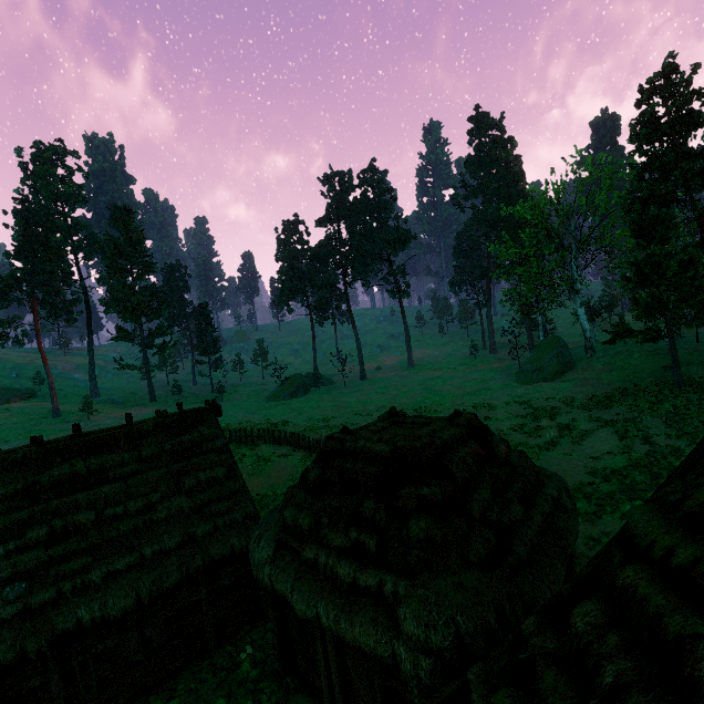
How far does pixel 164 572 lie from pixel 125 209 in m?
62.9

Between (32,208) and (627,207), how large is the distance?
237ft

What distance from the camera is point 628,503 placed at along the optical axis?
48.6ft

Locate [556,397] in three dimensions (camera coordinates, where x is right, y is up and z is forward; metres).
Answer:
(19.63, -4.39, 33.97)

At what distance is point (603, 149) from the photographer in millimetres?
75049

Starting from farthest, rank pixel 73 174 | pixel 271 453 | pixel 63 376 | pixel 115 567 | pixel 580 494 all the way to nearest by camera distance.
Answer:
pixel 63 376, pixel 73 174, pixel 271 453, pixel 580 494, pixel 115 567

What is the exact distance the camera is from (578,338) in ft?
221

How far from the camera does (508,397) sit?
3726 centimetres

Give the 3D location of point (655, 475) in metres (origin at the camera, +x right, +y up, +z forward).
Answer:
(14.40, -5.84, 16.74)

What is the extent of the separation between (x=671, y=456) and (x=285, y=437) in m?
24.6

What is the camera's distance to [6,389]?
56.8 m

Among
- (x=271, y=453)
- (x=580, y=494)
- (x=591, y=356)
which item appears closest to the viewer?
(x=580, y=494)

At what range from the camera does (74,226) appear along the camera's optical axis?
56.2 m

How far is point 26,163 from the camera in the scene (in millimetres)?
55152

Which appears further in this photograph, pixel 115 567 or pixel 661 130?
pixel 661 130

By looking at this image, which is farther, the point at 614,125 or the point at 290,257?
the point at 614,125

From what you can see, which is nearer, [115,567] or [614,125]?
[115,567]

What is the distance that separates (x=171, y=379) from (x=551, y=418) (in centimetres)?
7418

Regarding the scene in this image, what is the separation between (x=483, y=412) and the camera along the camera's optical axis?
1322 inches

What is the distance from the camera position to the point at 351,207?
59518 mm

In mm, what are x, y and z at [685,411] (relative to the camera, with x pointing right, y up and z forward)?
(22382, -3958, 23678)

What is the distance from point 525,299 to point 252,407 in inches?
1737

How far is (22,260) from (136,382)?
1246 inches
